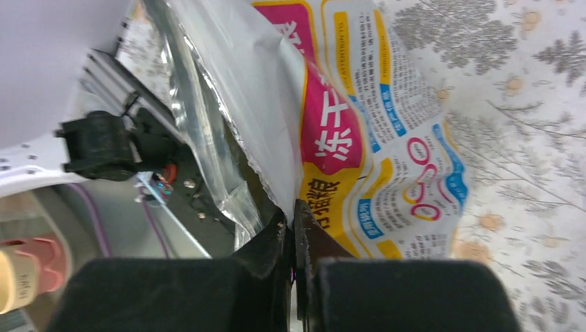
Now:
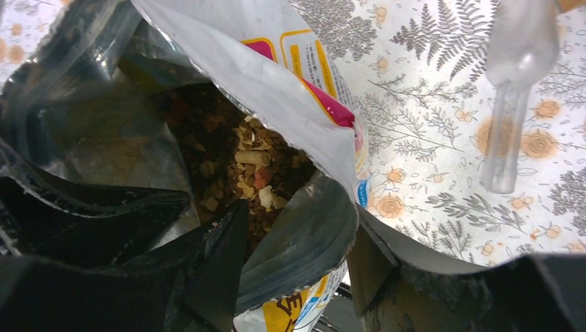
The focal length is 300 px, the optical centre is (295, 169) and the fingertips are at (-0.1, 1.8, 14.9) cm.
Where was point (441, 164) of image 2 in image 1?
[560, 226]
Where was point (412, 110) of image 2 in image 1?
[539, 150]
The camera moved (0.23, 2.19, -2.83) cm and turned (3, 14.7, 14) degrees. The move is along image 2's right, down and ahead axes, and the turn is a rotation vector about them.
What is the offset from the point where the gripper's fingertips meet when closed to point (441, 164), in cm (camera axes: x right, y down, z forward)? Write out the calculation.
In image 1: (560, 226)
Lens distortion: small
Without the rotation = (560, 226) rotated by (-3, -14.7, -14) degrees = (454, 184)
Shift in y = 184 - 164 = 20 px
Pixels from centre = 184 - 169 = 15 px
Depth = (focal length * move down - pixels from centre * move ahead) / shift = (300 * 2.19 - 15 * (-2.83)) / 20 = (657 - (-42.45)) / 20 = 699.45 / 20 = 35.0 cm
Right of the camera = (x - centre x) * depth / focal length = (441 - 295) * 35.0 / 300 = 17.0 cm
Down from the camera = (y - centre y) * depth / focal length = (164 - 169) * 35.0 / 300 = -0.6 cm
From the fingertips = (right, down, depth) - fingertips = (17.0, -0.6, 35.0) - (-0.1, 1.8, 14.9) = (17.1, -2.4, 20.1) cm
If I closed now, would that point be between the fingertips? no
